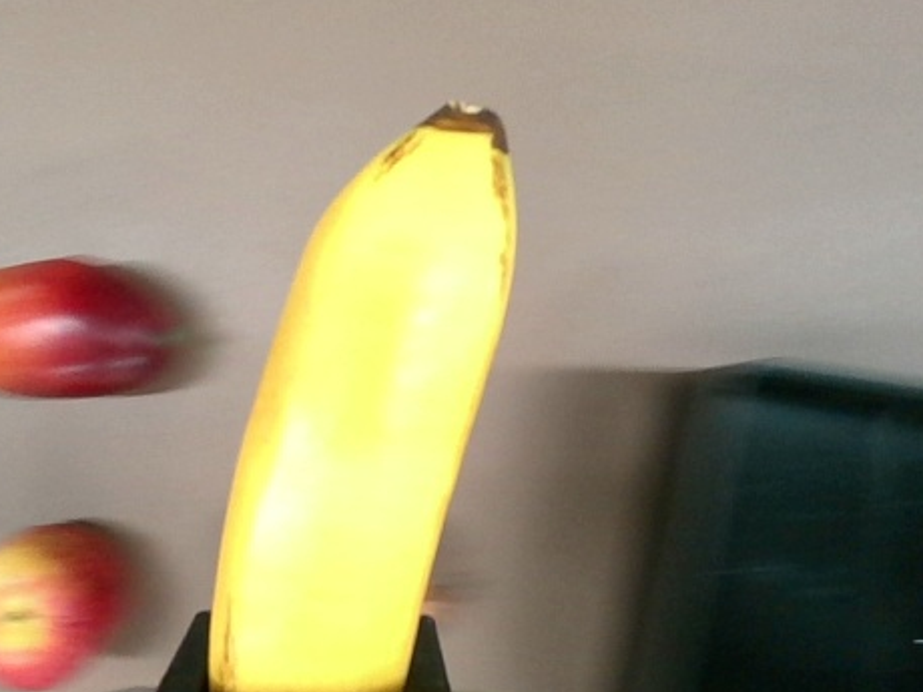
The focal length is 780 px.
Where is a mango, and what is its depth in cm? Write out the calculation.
Position in the image: (51, 325)
Edges: (49, 261), (49, 398)
Apparent size = 398 - 261 = 137 px
Actual size: about 6.3 cm
Depth = focal length * actual size / apparent size = 780 * 6.3 / 137 = 35.9 cm
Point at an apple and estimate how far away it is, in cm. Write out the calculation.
Position in the image: (35, 602)
Edges: (5, 541), (82, 668)
Apparent size = sqrt((82 - 5)^2 + (668 - 541)^2) = 149 px
Actual size: about 6.8 cm
Depth = focal length * actual size / apparent size = 780 * 6.8 / 149 = 35.6 cm
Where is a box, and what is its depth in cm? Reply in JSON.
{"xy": [837, 582], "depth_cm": 36.7}
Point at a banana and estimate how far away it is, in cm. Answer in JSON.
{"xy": [366, 482], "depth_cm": 12.1}
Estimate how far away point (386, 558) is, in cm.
12.4
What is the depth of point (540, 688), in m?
0.39
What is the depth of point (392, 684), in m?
0.13
